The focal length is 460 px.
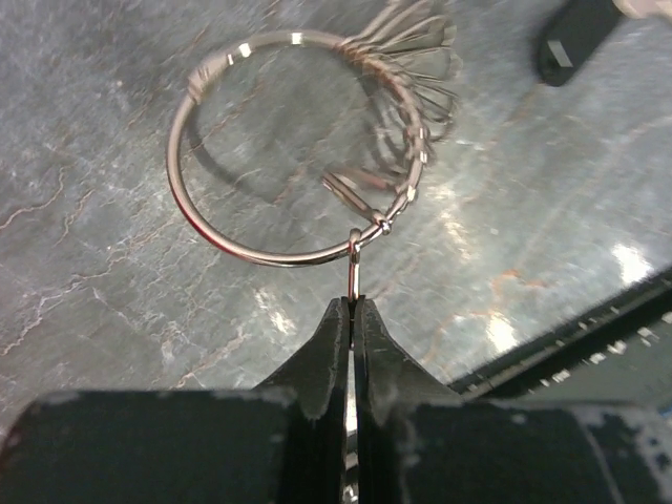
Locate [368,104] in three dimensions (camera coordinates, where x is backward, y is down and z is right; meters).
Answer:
(-0.171, -0.056, 0.012)

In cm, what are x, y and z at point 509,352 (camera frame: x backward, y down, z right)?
(-22.1, 5.0, 8.6)

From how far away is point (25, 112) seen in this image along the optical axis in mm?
158

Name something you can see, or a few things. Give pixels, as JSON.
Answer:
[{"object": "keyring", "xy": [173, 158]}]

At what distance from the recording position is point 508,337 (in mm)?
216

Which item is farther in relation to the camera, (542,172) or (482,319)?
(482,319)

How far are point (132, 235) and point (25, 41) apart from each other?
7.1 centimetres

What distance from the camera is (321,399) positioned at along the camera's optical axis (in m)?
0.073

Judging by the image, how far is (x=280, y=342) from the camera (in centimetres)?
20.1

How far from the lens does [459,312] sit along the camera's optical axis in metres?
0.207

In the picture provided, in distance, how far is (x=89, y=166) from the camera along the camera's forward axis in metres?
0.166

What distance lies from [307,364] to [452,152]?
12.2cm

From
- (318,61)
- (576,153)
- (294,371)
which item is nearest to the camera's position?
(294,371)

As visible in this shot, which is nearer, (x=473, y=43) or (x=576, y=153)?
(x=473, y=43)

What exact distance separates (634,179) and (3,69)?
24.9 centimetres

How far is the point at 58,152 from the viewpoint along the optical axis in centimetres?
16.4

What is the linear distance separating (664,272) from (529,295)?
0.074m

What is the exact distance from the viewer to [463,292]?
0.204m
